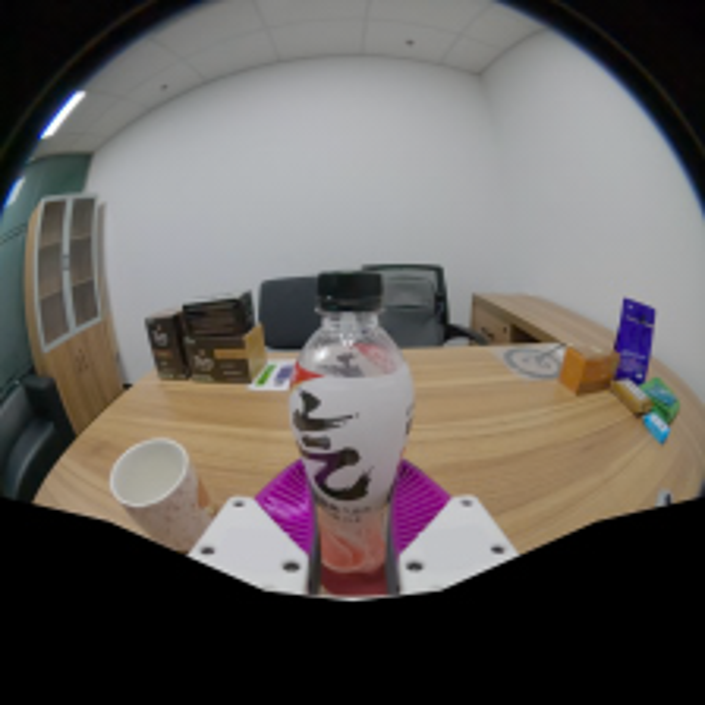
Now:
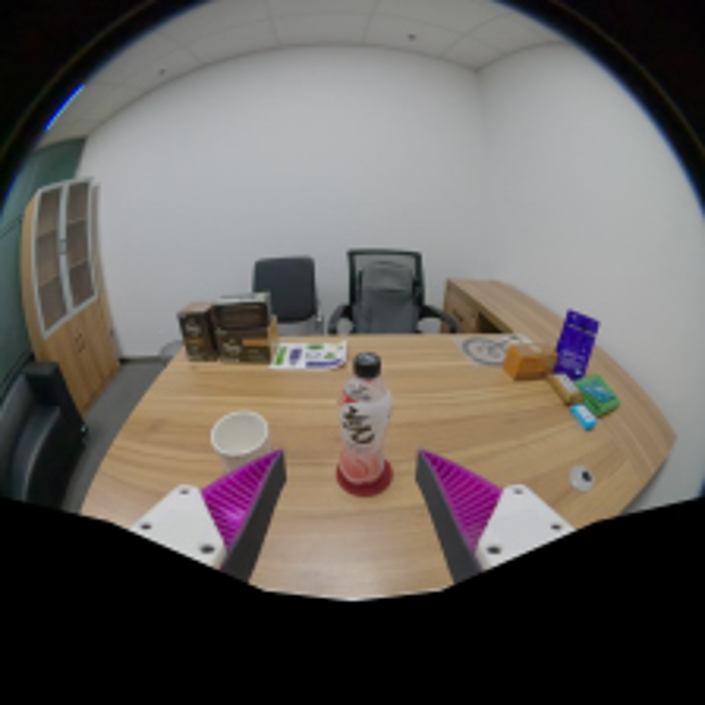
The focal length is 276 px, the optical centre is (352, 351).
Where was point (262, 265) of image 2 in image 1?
[269, 286]
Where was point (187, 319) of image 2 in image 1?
[155, 325]
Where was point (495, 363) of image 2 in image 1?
[548, 375]
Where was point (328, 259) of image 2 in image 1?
hidden
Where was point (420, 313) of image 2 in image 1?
[445, 333]
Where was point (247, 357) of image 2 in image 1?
[221, 373]
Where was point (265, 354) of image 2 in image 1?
[243, 369]
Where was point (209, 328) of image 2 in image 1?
[177, 337]
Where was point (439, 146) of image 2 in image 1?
[451, 153]
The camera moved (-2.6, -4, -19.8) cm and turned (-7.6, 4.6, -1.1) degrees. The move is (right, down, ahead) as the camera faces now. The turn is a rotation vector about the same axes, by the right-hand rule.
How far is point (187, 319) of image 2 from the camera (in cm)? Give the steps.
In image 1: (155, 325)
Lens distortion: too large to triangulate
Depth ≈ 62.7 cm
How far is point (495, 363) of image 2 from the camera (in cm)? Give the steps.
In image 1: (548, 375)
Lens distortion: too large to triangulate
Depth ≈ 70.2 cm
